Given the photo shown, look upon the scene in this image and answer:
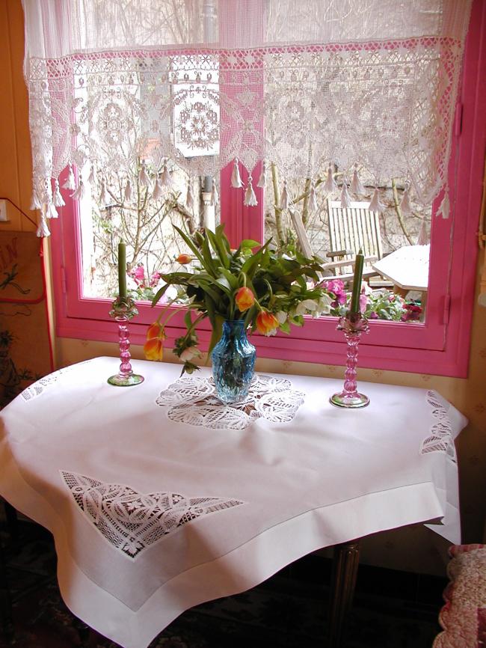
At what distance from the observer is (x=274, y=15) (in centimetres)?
162

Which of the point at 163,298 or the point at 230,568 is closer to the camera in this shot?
the point at 230,568

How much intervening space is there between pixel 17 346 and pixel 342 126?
4.55 feet

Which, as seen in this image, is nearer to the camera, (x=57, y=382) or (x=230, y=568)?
(x=230, y=568)

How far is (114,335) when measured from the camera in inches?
84.7

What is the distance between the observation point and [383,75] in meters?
1.57

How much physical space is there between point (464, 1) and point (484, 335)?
0.88 metres

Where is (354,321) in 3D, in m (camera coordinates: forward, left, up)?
(1.61, -0.29, 0.01)

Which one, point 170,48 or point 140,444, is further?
point 170,48

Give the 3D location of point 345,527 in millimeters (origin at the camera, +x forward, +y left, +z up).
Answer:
(1205, -200, -397)

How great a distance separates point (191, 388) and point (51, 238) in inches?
32.1

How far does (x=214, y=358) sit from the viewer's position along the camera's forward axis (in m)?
1.63

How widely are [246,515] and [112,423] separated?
1.71 feet

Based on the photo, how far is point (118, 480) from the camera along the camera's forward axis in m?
1.28

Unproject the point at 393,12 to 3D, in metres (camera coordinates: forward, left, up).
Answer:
(1.54, -0.38, 0.78)

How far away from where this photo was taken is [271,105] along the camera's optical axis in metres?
1.65

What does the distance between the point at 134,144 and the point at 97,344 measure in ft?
2.46

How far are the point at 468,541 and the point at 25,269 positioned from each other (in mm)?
1723

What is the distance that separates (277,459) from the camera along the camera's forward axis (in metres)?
1.35

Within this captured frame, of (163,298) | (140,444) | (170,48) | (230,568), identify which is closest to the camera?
(230,568)

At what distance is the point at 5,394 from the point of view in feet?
7.54

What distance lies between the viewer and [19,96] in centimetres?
206

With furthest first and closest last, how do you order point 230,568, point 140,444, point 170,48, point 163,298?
point 163,298
point 170,48
point 140,444
point 230,568
